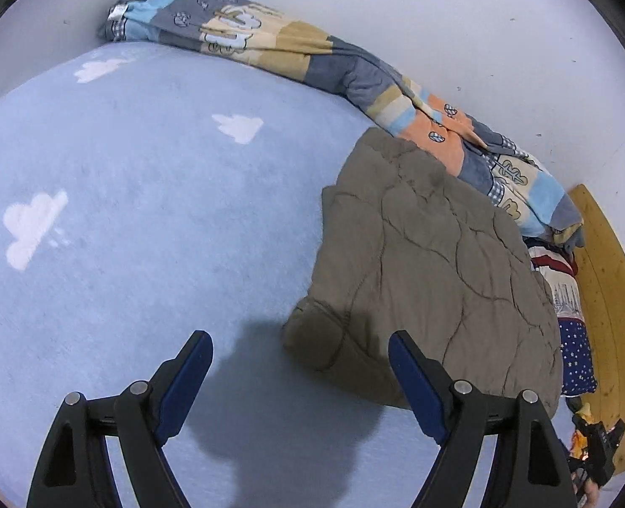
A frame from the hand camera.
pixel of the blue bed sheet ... (x=134, y=192)
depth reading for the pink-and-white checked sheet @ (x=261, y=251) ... can't see any pink-and-white checked sheet
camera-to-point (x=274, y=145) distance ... 0.330 meters
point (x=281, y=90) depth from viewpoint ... 0.450 meters
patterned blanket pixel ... (x=295, y=49)
